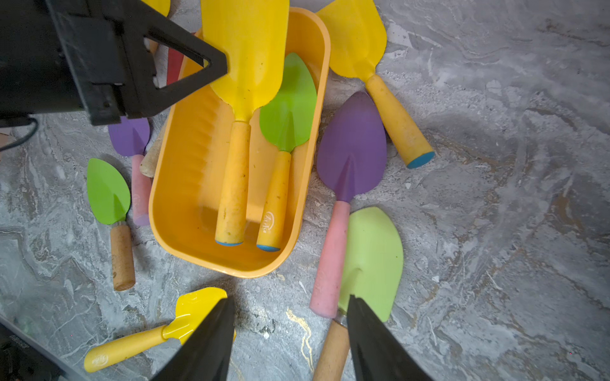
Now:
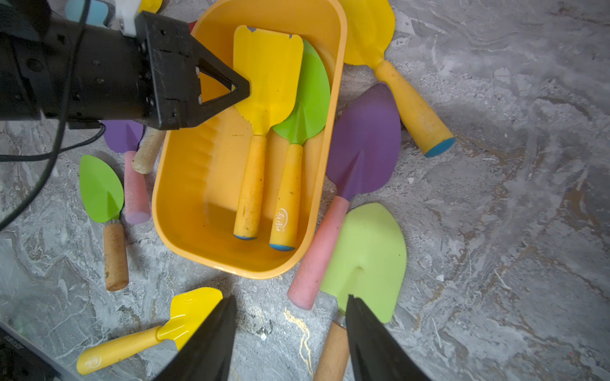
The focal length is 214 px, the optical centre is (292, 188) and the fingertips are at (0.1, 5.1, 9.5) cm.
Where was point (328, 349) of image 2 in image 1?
[327, 346]
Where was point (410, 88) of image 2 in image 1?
[397, 103]
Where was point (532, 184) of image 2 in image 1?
[522, 190]
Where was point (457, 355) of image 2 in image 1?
[451, 353]
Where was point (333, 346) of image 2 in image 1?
[333, 343]
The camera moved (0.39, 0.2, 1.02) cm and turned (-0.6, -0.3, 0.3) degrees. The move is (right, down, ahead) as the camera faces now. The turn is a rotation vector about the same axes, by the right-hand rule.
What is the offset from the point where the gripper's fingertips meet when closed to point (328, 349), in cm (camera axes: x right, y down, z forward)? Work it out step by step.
Same point in image 1: (327, 346)
Lens distortion: small
With the camera's turn undone = (327, 346) rotated by (0.6, 0.3, -0.3) degrees = (329, 343)
Parallax in y = 343 - 349 = -6 px, too small to triangulate
Depth by eye ~ 19.5 cm
Right of the camera ~ 3.3 cm
Down from the camera ~ 13.8 cm
Offset = (right, down, depth) - fingertips = (3.3, 13.8, 19.5) - (0.1, 5.1, 9.5) = (3.2, 8.7, 10.0) cm
Between the fingers? no
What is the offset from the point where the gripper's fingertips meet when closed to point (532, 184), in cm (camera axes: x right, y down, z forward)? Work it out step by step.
Same point in image 1: (522, 190)
Lens distortion: small
With the camera's turn undone = (522, 190) rotated by (0.6, 0.3, -0.3) degrees = (524, 187)
Parallax in x = 524 - 532 = -8 px, too small to triangulate
Depth by eye ~ 18.5 cm
Right of the camera ~ 20.9 cm
Down from the camera ~ -0.3 cm
Offset = (right, down, depth) - fingertips = (20.9, -0.3, 18.5) - (0.1, 5.1, 9.5) = (20.8, -5.4, 9.0) cm
Between the fingers? no
